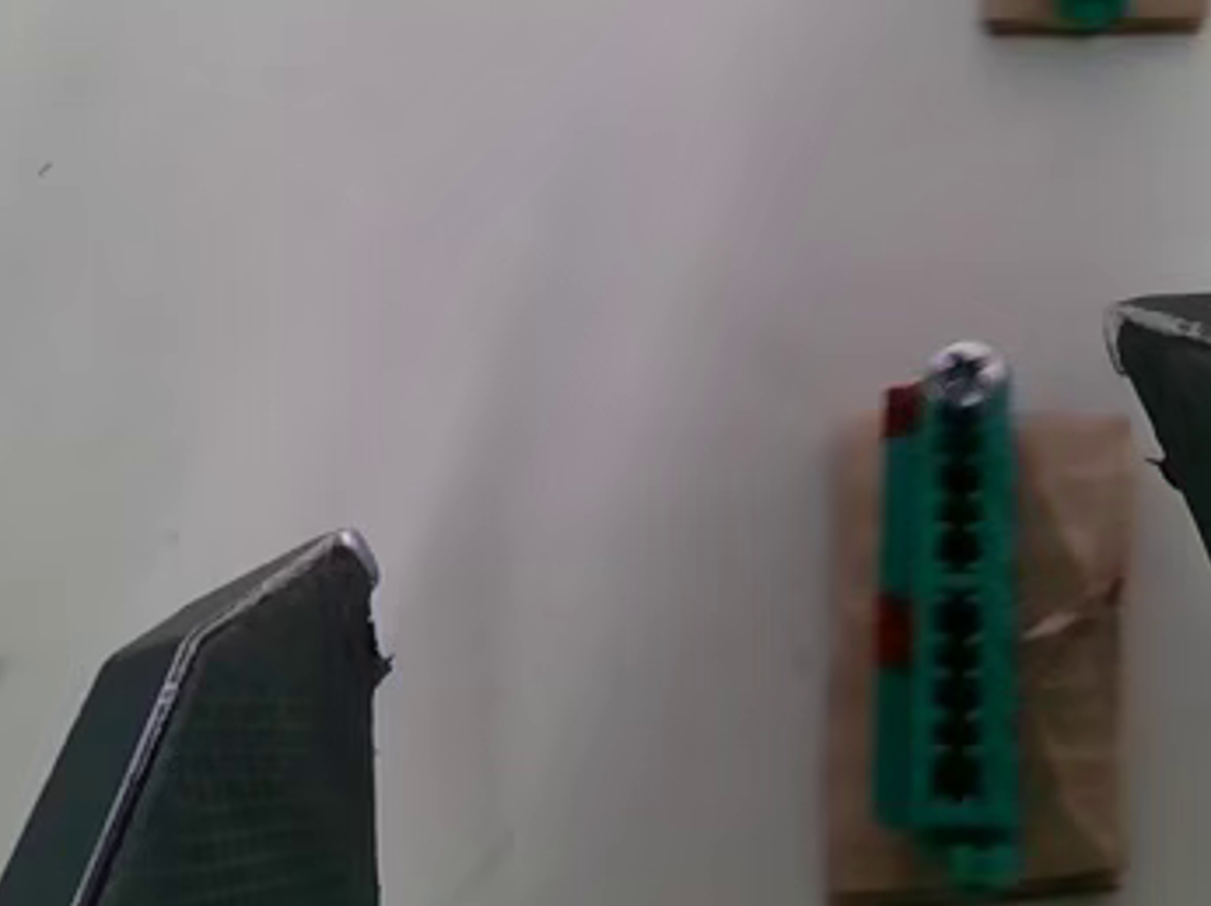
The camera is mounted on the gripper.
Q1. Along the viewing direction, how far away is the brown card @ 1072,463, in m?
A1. ~0.130 meters

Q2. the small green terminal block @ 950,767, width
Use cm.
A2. ~1.2 centimeters

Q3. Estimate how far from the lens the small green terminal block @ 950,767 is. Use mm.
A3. ~117 millimeters

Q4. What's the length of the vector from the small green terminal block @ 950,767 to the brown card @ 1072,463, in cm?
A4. ~3.2 centimeters

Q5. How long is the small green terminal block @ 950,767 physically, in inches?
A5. ~1.9 inches

